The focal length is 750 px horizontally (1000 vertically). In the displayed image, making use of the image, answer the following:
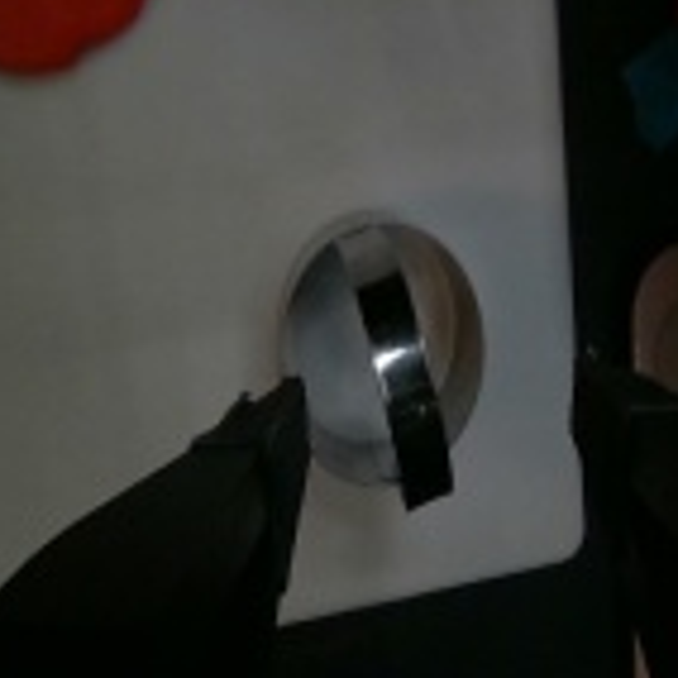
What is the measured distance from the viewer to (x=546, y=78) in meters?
0.229

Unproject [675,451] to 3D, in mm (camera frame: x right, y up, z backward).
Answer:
(46, -12, -100)

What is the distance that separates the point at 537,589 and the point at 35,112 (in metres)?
0.189

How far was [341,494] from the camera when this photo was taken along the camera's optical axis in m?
0.234

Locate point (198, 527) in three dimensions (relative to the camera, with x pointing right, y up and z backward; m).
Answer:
(-0.017, -0.017, -0.093)

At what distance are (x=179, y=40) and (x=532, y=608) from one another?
0.570ft

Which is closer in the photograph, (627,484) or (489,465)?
(627,484)

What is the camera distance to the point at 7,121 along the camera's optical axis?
217mm

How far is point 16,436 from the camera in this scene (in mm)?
224

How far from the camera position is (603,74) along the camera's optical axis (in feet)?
0.755

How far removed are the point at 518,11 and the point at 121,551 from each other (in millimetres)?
185

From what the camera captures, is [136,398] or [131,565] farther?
[136,398]

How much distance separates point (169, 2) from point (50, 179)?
0.168ft

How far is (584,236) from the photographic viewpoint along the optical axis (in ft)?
0.768

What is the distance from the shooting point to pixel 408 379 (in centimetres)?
16.8

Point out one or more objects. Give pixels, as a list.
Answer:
- thin wire handle (389,370)

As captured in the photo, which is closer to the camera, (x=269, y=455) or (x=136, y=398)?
(x=269, y=455)

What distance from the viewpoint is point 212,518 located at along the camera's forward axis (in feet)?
0.311
